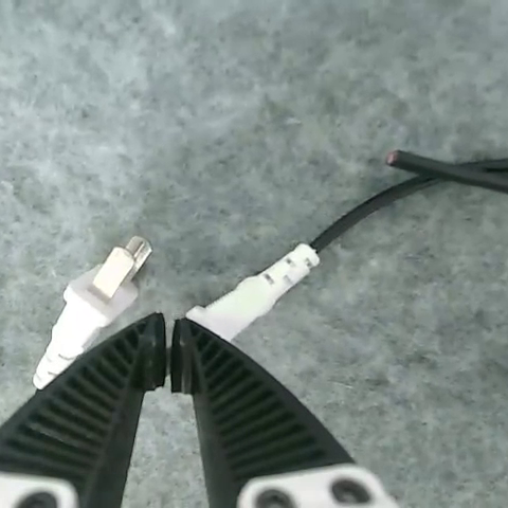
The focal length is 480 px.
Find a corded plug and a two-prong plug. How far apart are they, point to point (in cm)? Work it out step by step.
Corded plug: at (252, 296), depth ~ 12.7 cm
Two-prong plug: at (93, 298), depth ~ 12.7 cm
Gap in the image plane ~ 4.2 cm
Depth gap = 12.7 - 12.7 = 0.0 cm
Straight-line distance = sqrt(gap in the image plane**2 + depth gap**2) = sqrt(4.2**2 + 0.0**2) = 4.2 cm
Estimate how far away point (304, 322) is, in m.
0.141
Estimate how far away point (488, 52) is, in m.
0.124
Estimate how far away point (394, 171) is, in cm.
13.1
